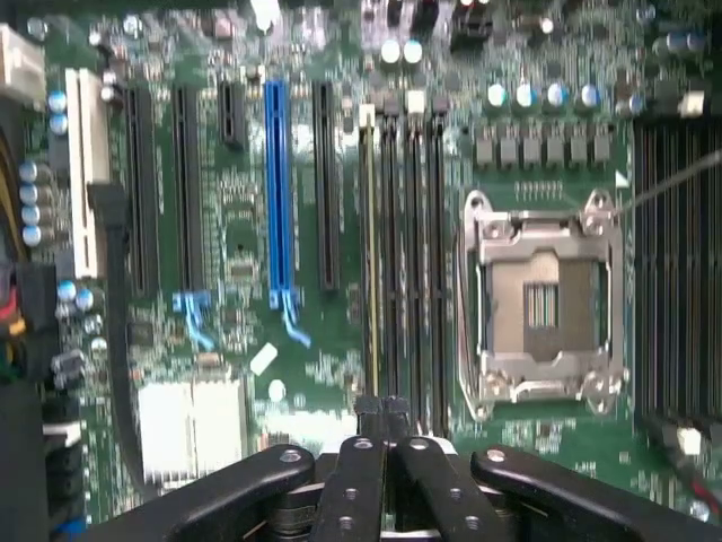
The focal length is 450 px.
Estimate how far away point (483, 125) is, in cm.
19.8
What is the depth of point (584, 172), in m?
0.200
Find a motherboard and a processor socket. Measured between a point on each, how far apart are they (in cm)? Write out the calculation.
Motherboard: at (385, 198), depth ≈ 19.8 cm
Processor socket: at (549, 265), depth ≈ 19.8 cm
Difference in the image plane ≈ 8.0 cm
Depth difference = 19.8 - 19.8 = 0.0 cm
Straight-line distance = √(difference in the image plane² + depth difference²) = √(8.0² + 0.0²) = 8.0 cm
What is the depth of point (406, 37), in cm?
19.7
